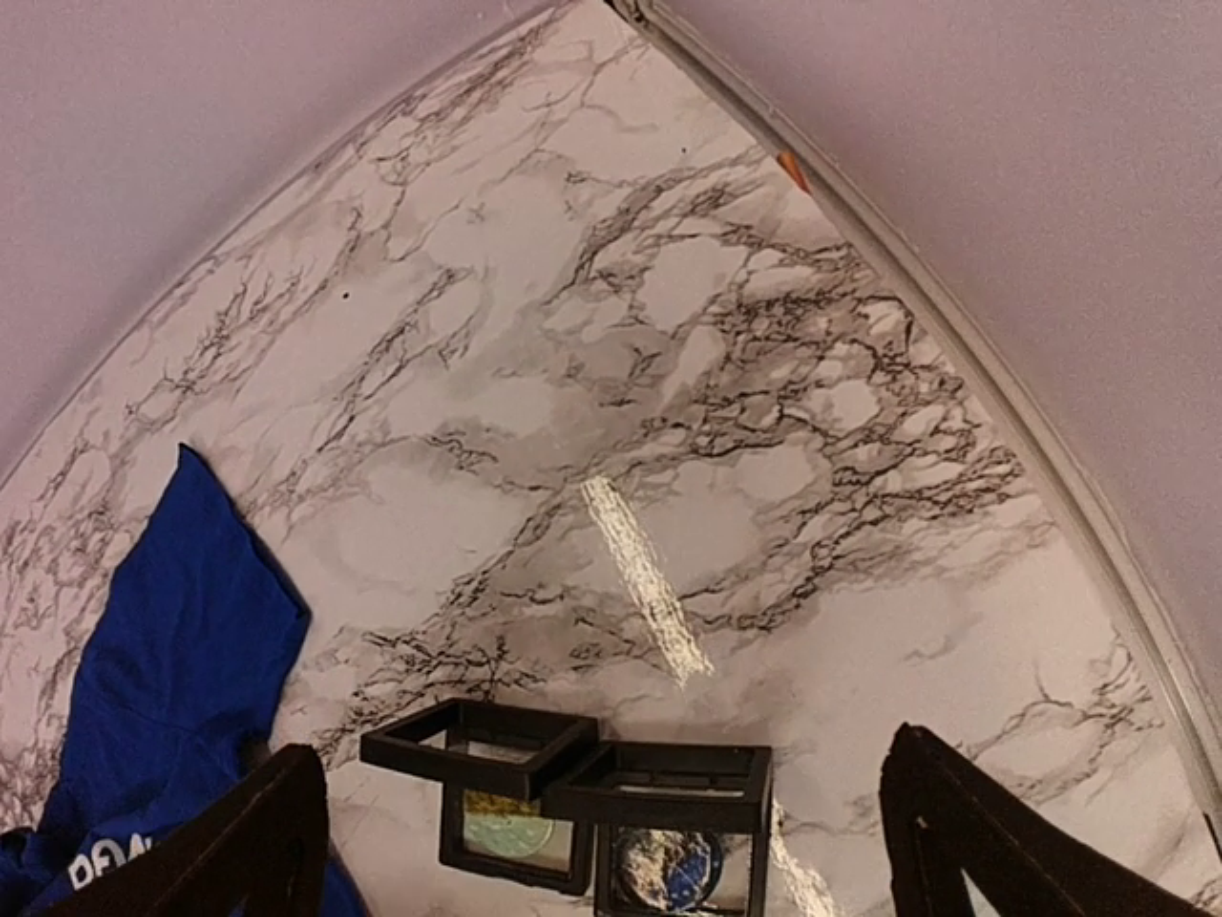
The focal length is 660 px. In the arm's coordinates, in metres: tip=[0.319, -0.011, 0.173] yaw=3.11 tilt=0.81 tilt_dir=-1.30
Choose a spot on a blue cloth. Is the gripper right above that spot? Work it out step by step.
Blue cloth: pixel (193, 648)
Going straight down, the gripper lands at: (725, 705)
Offset right in the picture ≈ -0.307 m
Offset up in the picture ≈ 0.014 m
Picture right, in the arm's axes = (cos(yaw), sin(yaw)) = (cos(3.11), sin(3.11)) = (-1.000, 0.032)
Picture up, in the arm's axes = (-sin(yaw), cos(yaw)) = (-0.032, -1.000)
Move = offset right × picture right + offset up × picture up = -0.307 × (-1.000, 0.032) + 0.014 × (-0.032, -1.000) = (0.307, -0.024) m
New position = tip + move = (0.319, -0.011) + (0.307, -0.024) = (0.626, -0.035) m
Distance to move = √(0.307² + (-0.024)²) = 0.308 m
Lined up (within 0.02 m)? 0.308 ≥ 0.02, so no
